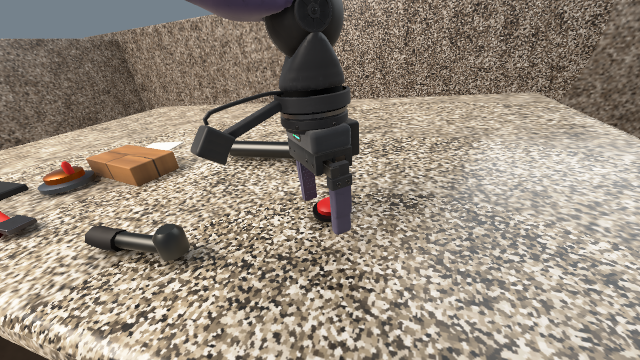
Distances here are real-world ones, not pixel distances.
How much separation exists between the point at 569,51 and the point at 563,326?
5.868 feet

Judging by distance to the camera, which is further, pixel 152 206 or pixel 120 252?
pixel 152 206

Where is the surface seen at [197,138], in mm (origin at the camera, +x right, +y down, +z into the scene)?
(-92, -31, 192)

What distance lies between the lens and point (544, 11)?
1.286 meters

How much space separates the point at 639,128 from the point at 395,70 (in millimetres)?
1337

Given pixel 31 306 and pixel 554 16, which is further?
pixel 554 16

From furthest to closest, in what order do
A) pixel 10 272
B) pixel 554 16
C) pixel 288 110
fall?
pixel 554 16 → pixel 10 272 → pixel 288 110

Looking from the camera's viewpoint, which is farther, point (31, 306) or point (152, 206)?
point (152, 206)

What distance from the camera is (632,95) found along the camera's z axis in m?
1.327

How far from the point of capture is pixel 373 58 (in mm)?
1625

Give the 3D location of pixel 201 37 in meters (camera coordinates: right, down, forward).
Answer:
(-0.892, -1.073, 1.922)

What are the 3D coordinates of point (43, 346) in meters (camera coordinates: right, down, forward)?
(-0.224, 0.135, 0.207)

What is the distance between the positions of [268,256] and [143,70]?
268.1 cm

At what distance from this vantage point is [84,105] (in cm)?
196.9

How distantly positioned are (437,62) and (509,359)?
169.9cm

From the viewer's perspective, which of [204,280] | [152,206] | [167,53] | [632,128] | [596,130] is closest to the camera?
[204,280]

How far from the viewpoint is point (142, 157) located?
18.24 inches

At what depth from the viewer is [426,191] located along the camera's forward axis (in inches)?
13.25

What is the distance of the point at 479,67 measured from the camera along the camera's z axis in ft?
4.839

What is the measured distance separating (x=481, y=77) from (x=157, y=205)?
1.750 m

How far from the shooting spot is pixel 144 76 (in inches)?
88.89

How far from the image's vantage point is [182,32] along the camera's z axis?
1951 mm

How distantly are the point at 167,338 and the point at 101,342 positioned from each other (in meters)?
0.053
